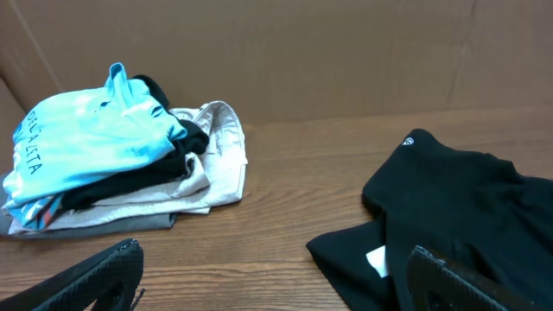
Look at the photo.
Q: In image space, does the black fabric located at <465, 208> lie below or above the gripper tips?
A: above
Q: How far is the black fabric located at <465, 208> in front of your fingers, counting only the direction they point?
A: 0.21 metres
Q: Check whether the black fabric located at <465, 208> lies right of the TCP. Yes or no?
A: yes
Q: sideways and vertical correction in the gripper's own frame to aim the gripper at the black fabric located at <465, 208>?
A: right 0.23 metres, then down 0.14 metres
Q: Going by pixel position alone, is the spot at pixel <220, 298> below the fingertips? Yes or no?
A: yes
